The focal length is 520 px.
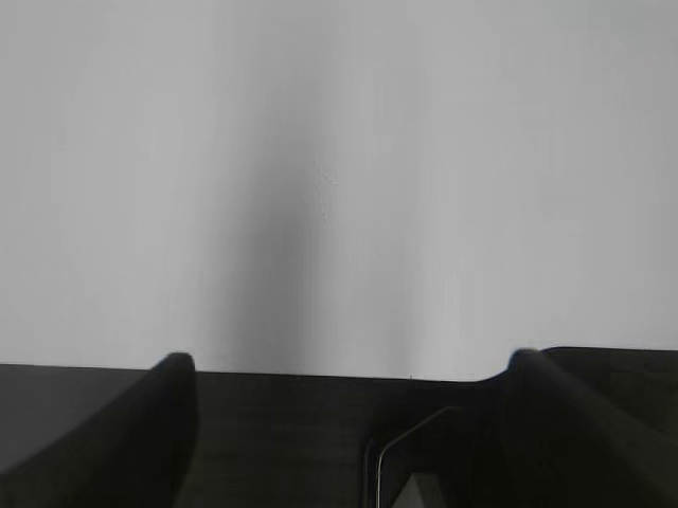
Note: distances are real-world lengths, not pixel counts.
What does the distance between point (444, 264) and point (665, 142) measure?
16.5 centimetres

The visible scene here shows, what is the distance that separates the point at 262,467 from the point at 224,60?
2.678 feet

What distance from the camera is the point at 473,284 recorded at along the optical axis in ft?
1.129

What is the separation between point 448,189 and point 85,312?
25.8 cm

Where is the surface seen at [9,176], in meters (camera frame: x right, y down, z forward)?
(-0.234, -0.043, 0.372)

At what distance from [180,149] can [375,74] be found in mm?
145

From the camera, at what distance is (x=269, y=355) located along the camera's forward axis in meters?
0.348

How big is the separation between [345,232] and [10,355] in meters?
0.241

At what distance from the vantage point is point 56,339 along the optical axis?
35.2 cm

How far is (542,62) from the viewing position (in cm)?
36.3

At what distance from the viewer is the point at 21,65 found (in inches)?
14.91

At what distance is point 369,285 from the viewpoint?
13.65 inches

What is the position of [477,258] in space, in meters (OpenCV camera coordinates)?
(0.092, 0.015, 0.346)

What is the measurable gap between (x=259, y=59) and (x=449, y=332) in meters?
0.228

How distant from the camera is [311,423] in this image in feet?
3.159

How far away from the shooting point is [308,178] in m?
0.357

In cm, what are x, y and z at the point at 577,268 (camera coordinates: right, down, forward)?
(15.6, 2.1, 34.4)

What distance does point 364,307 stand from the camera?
34.5 centimetres
